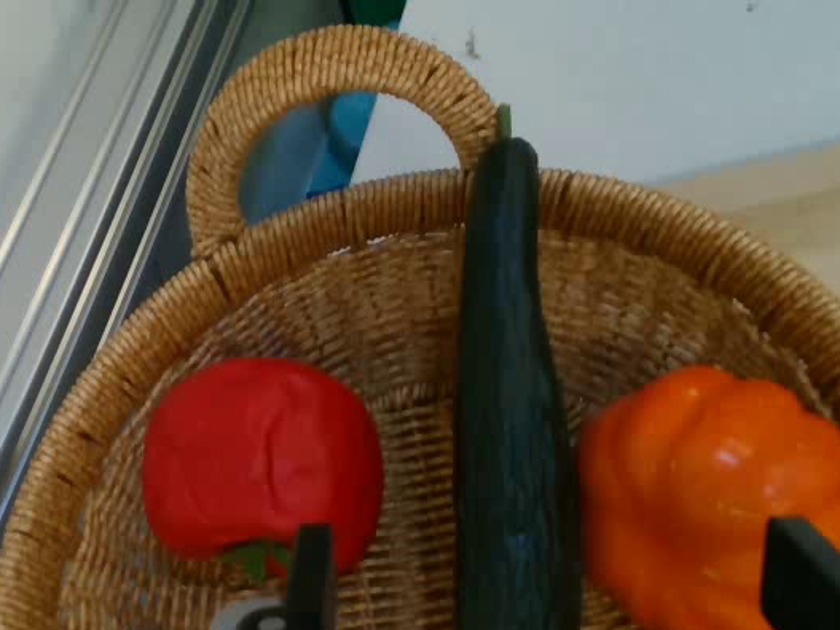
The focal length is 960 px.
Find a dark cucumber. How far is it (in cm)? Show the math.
Position in the image: (510, 433)
Edges: (458, 405), (563, 405)
Apparent span = 563 - 458 = 105 px
Real span ≈ 2.9 cm
Depth = focal length · real span / apparent span = 960 · 2.9 / 105 = 26.5 cm
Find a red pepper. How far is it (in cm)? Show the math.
Position in the image: (262, 460)
Edges: (143, 450), (381, 471)
Apparent span = √((381 - 143)² + (471 - 450)²) = 239 px
Real span ≈ 7.4 cm
Depth = focal length · real span / apparent span = 960 · 7.4 / 239 = 29.7 cm
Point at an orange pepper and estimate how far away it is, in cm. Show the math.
Position in the image: (714, 503)
Edges: (623, 608), (804, 409)
Apparent span = √((804 - 623)² + (608 - 409)²) = 269 px
Real span ≈ 7.4 cm
Depth = focal length · real span / apparent span = 960 · 7.4 / 269 = 26.4 cm
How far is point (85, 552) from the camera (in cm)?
30.5
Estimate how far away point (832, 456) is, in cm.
24.4
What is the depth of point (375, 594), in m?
0.325
